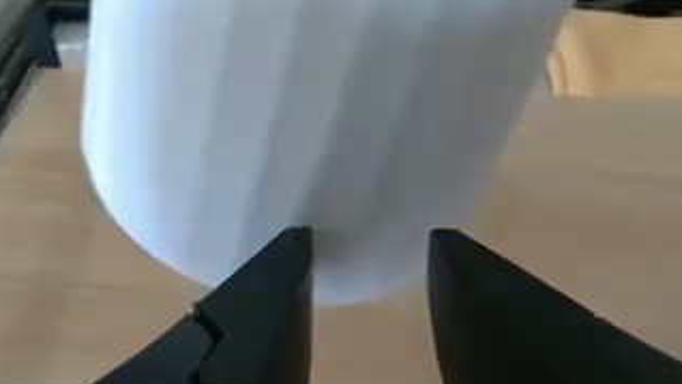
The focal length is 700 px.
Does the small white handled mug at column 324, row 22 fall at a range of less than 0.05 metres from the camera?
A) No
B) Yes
A)
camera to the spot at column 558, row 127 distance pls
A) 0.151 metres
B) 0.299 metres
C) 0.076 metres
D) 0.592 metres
B)
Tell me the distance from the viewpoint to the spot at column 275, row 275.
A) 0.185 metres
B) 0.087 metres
B)
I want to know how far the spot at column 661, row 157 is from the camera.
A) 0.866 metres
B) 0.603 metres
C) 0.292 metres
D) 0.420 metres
C)
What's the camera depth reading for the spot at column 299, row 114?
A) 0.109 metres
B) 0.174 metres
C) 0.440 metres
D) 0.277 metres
A)
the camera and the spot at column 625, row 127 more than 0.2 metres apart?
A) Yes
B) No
A)
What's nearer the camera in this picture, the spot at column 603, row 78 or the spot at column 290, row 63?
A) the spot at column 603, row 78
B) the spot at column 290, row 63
B)
